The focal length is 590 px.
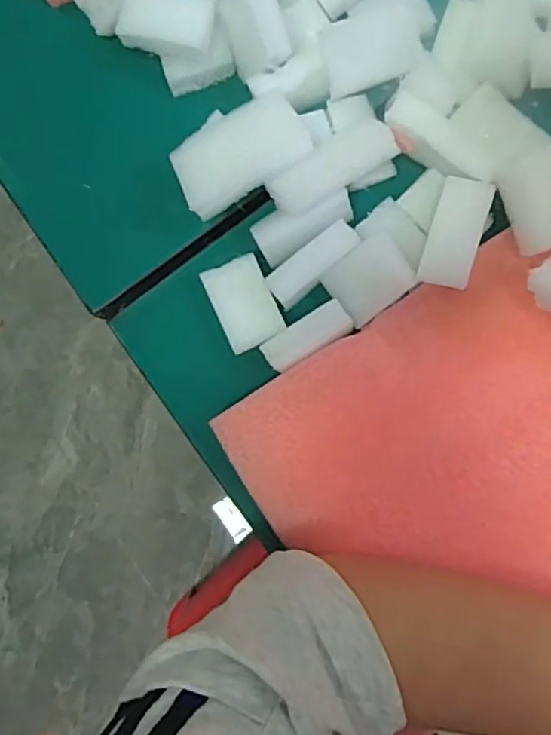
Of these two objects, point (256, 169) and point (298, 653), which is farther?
point (256, 169)

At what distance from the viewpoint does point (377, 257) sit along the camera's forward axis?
0.275m

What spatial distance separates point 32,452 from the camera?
110.2 centimetres

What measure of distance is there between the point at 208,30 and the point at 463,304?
184 millimetres

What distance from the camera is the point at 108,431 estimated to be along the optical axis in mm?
1079

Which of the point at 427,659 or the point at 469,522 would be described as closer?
the point at 427,659

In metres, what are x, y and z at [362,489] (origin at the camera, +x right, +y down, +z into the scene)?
(0.041, 0.057, 0.280)

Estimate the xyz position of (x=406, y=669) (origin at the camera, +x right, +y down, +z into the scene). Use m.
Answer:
(0.048, 0.110, 0.222)

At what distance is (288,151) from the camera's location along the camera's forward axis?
10.67 inches

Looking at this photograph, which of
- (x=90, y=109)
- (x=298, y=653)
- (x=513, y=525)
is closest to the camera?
(x=298, y=653)

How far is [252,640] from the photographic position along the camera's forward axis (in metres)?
0.219

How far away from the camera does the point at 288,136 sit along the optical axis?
271 mm

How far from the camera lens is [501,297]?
27.3cm

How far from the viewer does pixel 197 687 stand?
0.211m

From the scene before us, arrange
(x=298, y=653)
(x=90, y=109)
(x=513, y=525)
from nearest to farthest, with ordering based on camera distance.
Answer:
(x=298, y=653) → (x=513, y=525) → (x=90, y=109)

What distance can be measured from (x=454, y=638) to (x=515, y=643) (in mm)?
25

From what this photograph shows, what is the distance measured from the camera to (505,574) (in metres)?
0.270

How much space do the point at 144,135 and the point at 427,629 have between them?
0.301 meters

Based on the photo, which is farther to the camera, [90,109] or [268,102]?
[90,109]

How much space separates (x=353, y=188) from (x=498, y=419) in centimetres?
13.2

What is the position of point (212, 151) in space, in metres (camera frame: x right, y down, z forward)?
(-0.029, -0.102, 0.277)

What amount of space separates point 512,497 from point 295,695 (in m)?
0.133

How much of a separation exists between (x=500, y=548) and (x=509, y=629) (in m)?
0.050
